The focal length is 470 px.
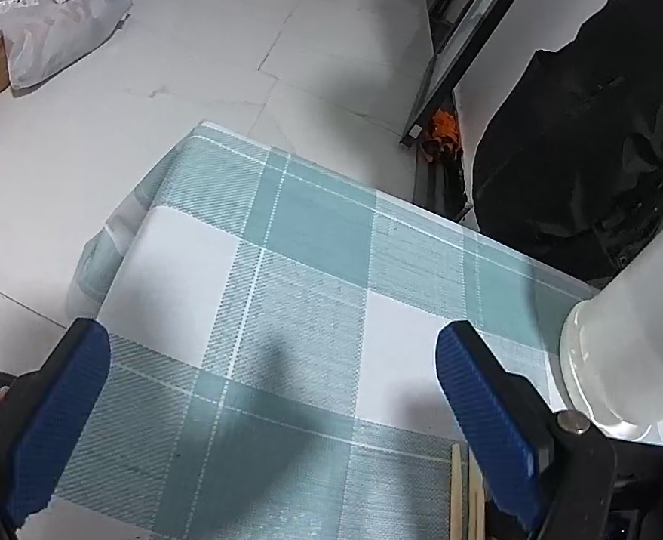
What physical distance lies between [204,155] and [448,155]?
0.903 m

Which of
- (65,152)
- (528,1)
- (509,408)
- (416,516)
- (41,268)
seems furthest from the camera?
(528,1)

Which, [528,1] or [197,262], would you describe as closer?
[197,262]

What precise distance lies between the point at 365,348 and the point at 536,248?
0.359 metres

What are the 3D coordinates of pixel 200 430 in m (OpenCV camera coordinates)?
(-0.050, 0.065, 0.171)

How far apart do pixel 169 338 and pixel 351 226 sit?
130 millimetres

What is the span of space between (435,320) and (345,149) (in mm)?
800

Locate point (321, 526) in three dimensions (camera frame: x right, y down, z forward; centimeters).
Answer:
(-0.1, 10.6, 17.1)

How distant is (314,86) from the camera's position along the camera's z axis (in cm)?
110.0

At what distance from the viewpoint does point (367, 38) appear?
1.400 metres

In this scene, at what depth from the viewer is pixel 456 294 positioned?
28.2 centimetres

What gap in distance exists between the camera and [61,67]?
0.747 m

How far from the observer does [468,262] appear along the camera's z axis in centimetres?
30.6

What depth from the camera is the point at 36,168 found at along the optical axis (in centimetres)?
64.1

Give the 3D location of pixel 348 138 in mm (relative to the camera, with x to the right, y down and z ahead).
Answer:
(41, -298, 1035)

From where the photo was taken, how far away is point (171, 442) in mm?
163

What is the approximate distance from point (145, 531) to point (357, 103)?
1.133m

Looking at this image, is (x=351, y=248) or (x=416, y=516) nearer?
(x=416, y=516)

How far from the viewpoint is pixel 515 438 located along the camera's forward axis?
7.7 cm

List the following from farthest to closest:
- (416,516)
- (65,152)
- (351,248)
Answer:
(65,152)
(351,248)
(416,516)

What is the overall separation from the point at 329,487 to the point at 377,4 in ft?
6.173

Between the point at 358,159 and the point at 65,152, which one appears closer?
the point at 65,152

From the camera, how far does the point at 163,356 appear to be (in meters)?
0.180
